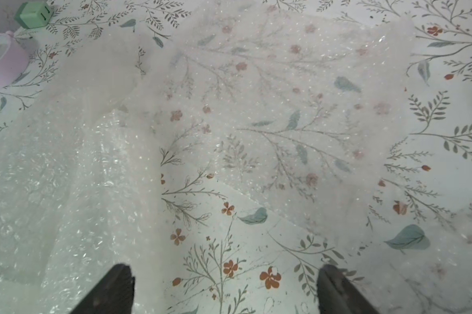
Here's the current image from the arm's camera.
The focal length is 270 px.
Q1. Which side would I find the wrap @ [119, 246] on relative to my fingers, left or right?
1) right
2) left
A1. 2) left

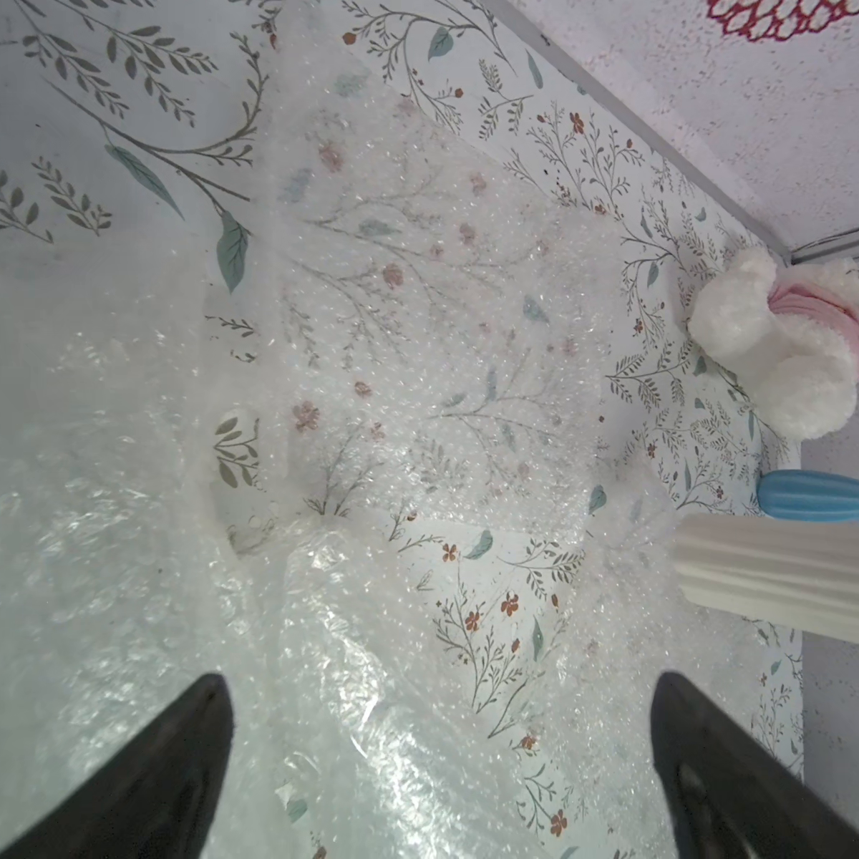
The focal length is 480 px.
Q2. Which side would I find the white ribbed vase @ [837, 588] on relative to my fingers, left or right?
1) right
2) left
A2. 1) right

